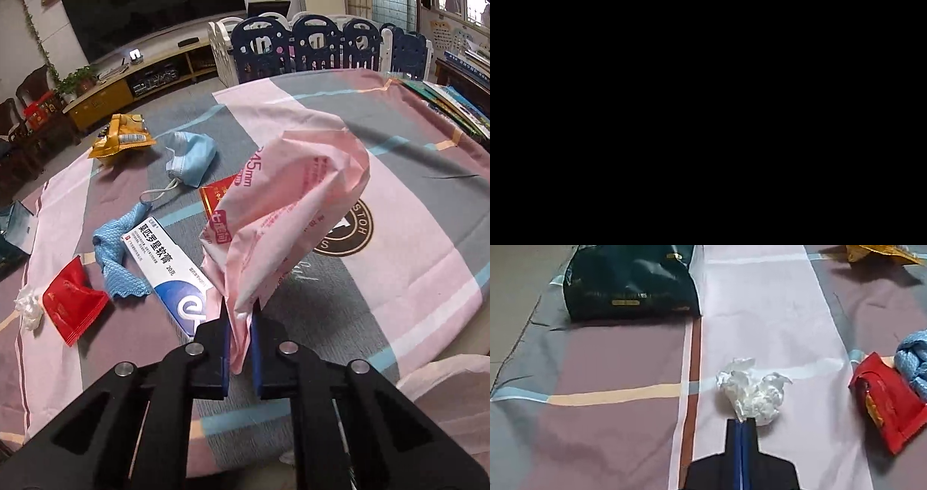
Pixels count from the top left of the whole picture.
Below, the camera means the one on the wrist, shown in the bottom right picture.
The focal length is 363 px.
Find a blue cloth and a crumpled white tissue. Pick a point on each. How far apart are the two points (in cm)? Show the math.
Blue cloth: pixel (926, 366), depth ≈ 29.3 cm
Crumpled white tissue: pixel (753, 394), depth ≈ 28.0 cm
Offset in the image plane ≈ 15.8 cm
Depth offset = 29.3 - 28.0 = 1.3 cm
Straight-line distance = √(offset in the image plane² + depth offset²) = √(15.8² + 1.3²) = 15.9 cm
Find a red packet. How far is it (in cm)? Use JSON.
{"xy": [891, 399], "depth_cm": 25.7}
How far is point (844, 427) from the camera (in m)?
0.28
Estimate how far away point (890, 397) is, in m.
0.26
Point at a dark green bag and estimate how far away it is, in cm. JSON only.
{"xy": [634, 276], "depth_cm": 36.4}
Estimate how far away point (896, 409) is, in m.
0.26
